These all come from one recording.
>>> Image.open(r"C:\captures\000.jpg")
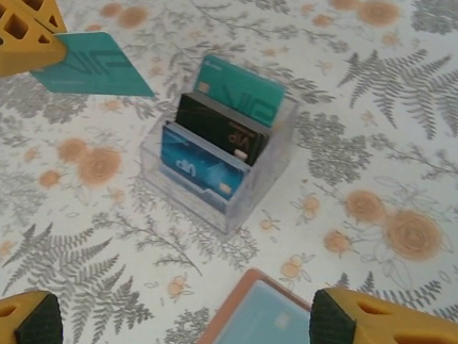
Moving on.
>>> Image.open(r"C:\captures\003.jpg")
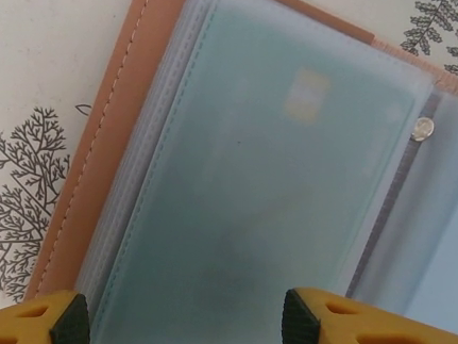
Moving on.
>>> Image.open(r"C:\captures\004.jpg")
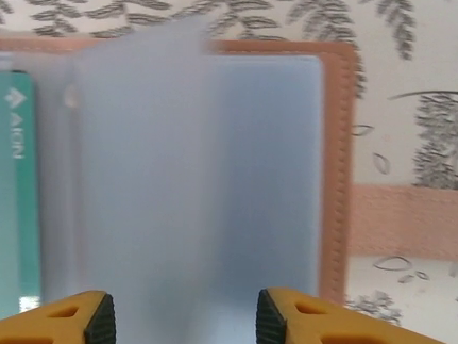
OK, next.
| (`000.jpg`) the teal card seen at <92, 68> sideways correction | Left by 5.2cm |
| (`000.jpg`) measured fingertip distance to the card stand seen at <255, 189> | 26.5cm |
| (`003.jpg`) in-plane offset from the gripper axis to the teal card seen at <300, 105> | Right by 2.7cm / up by 4.0cm |
